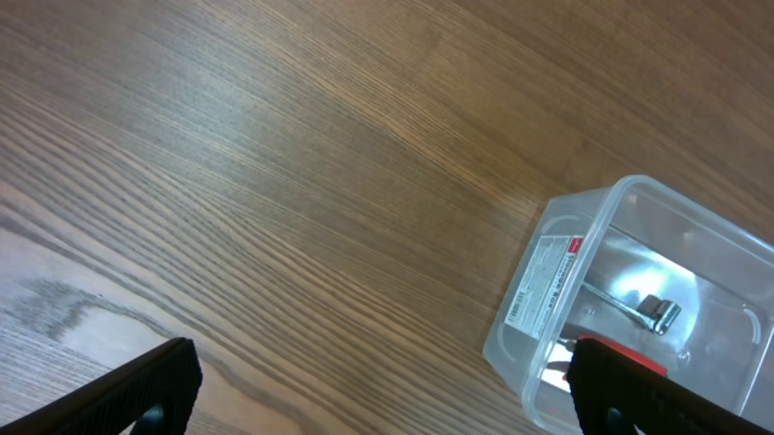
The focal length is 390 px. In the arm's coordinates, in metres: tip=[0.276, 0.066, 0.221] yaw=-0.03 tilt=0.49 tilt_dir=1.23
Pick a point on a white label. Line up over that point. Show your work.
White label: at (558, 248)
Going straight down, the gripper lands at: (339, 260)
Error right in the picture ≈ 0.161 m
Error up in the picture ≈ 0.014 m
Picture right, in the arm's axes = (cos(yaw), sin(yaw)) = (cos(-0.03), sin(-0.03)) = (1.000, -0.030)
Picture up, in the arm's axes = (-sin(yaw), cos(yaw)) = (0.030, 1.000)
Move = error right · picture right + error up · picture up = 0.161 · (1.000, -0.030) + 0.014 · (0.030, 1.000) = (0.161, 0.009) m
Target = tip + move = (0.276, 0.066) + (0.161, 0.009) = (0.437, 0.075) m
Distance to move = √(0.161² + 0.009²) = 0.161 m
Lined up before the move (within 0.02 m)? 0.161 ≥ 0.02, so no
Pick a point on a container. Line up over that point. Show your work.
Container: at (627, 239)
Going straight down, the gripper lands at: (339, 260)
Error right in the picture ≈ 0.271 m
Error up in the picture ≈ 0.018 m
Picture right, in the arm's axes = (cos(yaw), sin(yaw)) = (cos(-0.03), sin(-0.03)) = (1.000, -0.030)
Picture up, in the arm's axes = (-sin(yaw), cos(yaw)) = (0.030, 1.000)
Move = error right · picture right + error up · picture up = 0.271 · (1.000, -0.030) + 0.018 · (0.030, 1.000) = (0.272, 0.010) m
Target = tip + move = (0.276, 0.066) + (0.272, 0.010) = (0.548, 0.076) m
Distance to move = √(0.272² + 0.010²) = 0.272 m
Lined up before the move (within 0.02 m)? 0.272 ≥ 0.02, so no
